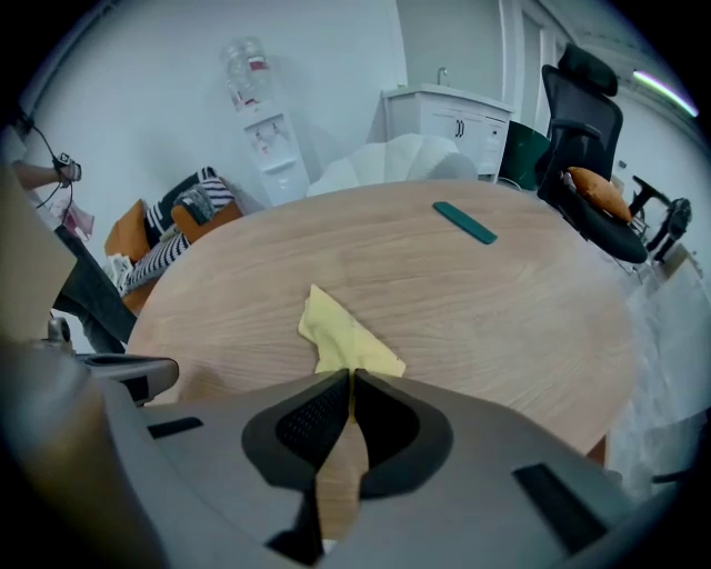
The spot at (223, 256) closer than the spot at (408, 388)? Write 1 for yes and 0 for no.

0

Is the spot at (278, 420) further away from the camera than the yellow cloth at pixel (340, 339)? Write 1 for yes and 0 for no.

0

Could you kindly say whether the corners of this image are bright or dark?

The corners are dark, as the wide-angle view fades to black there.

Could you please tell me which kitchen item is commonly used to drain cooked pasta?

A colander

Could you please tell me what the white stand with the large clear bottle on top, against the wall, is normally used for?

It is a water dispenser, normally used for serving drinking water.

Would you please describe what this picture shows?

A gripper reaches over a round wooden table holding a yellow cloth and a flat teal object, in a white-walled room with a water dispenser, a sink cabinet and a black office chair.

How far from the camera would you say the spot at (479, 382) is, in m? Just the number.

0.100

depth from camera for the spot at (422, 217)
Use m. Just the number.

0.231

